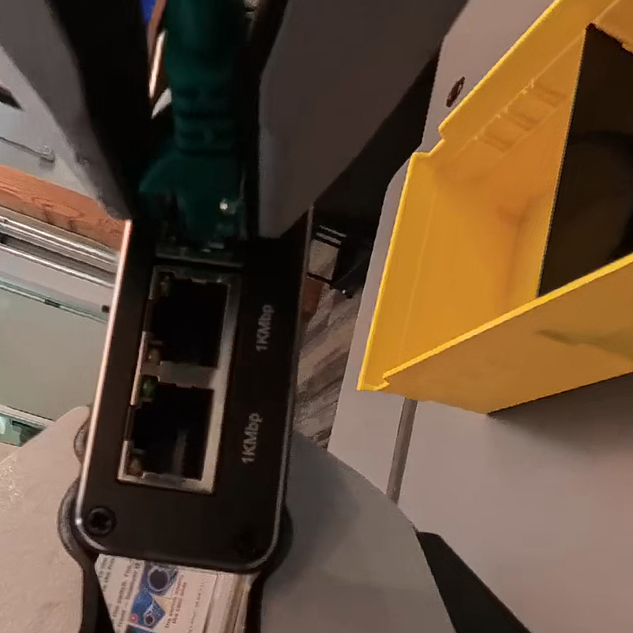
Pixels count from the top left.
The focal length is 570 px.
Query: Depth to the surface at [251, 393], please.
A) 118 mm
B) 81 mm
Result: B) 81 mm
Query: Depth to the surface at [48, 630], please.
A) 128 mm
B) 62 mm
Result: B) 62 mm
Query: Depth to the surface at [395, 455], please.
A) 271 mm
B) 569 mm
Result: B) 569 mm
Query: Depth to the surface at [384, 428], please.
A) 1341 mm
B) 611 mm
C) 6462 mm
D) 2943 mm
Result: B) 611 mm
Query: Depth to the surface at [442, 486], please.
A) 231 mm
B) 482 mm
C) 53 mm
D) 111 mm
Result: B) 482 mm
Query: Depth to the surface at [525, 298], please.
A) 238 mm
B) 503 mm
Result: B) 503 mm
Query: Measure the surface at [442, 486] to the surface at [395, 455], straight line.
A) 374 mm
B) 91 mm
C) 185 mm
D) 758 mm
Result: B) 91 mm
